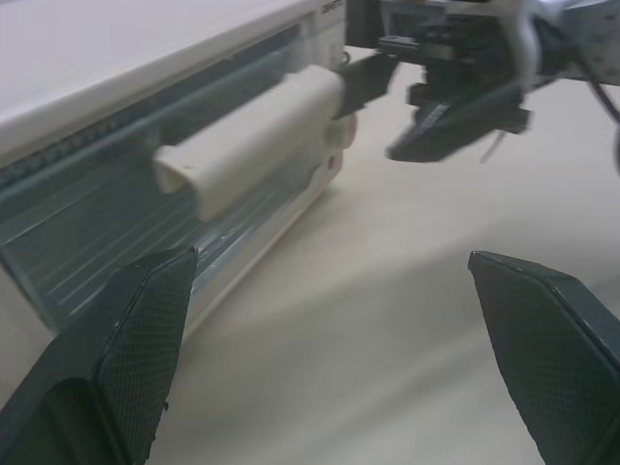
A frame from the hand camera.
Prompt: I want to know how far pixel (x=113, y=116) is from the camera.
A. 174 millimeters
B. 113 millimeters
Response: A

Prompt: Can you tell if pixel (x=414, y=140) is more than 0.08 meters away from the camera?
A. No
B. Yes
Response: B

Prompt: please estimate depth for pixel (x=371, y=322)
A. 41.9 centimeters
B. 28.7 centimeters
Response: B

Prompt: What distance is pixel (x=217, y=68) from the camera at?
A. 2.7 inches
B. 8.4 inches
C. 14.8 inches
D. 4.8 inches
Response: B

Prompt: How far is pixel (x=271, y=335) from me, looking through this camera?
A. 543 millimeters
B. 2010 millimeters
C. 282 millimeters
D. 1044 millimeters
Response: C

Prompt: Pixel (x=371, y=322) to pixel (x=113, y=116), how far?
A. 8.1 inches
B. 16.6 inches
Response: A

